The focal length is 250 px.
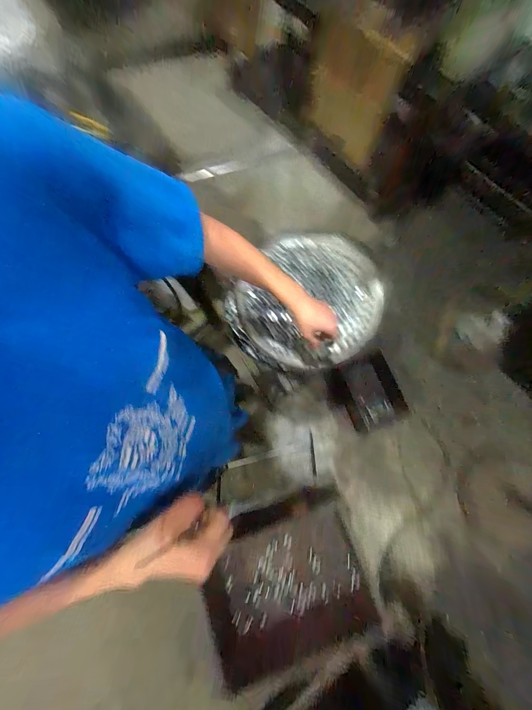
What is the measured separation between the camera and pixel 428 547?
3.599 feet

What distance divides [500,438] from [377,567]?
847 mm

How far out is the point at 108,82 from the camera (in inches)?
22.90

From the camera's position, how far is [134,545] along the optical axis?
0.893 feet

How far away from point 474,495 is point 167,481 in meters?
1.534

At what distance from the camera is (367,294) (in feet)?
2.082

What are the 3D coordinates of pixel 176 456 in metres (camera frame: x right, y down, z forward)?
(-0.106, 0.120, 0.293)

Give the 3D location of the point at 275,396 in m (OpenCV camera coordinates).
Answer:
(0.048, 0.216, 1.294)

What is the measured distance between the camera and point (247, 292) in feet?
2.201

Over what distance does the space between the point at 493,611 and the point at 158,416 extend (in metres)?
1.439

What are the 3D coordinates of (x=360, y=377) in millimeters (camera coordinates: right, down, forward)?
(471, 112, 1236)

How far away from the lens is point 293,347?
0.631m

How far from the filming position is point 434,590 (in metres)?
1.007

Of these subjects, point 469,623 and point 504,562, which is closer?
point 469,623

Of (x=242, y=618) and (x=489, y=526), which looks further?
(x=489, y=526)

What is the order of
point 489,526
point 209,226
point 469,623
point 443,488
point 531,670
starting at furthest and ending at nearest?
point 443,488
point 489,526
point 469,623
point 531,670
point 209,226

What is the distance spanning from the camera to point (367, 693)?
0.810 metres

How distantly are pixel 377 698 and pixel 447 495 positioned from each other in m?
0.818

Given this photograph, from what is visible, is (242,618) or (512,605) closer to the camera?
(242,618)

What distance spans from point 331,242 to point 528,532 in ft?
4.654

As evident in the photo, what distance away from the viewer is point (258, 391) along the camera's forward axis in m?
1.311

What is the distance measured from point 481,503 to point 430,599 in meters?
0.478

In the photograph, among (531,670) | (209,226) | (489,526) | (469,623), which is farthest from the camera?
(489,526)
